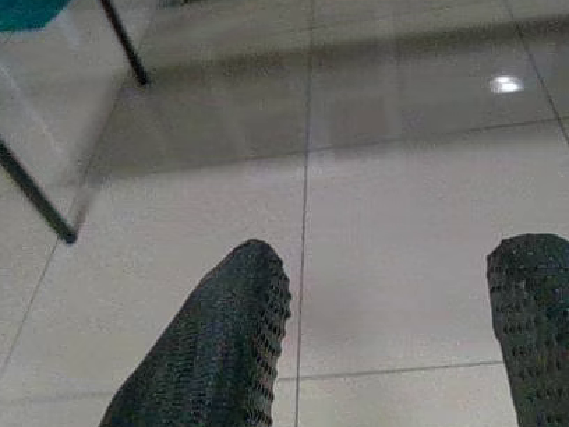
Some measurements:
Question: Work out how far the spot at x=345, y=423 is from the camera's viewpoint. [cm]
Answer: Maybe 79.2 centimetres.

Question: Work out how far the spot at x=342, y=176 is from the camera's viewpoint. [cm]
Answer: Maybe 108.1 centimetres.

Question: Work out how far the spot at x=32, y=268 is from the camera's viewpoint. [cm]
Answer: Maybe 110.6 centimetres.

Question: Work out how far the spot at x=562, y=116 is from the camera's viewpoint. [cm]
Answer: Maybe 105.4 centimetres.

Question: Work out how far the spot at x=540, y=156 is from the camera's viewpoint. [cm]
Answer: Maybe 100.1 centimetres.

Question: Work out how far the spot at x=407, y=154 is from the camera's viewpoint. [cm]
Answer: Maybe 108.0 centimetres.

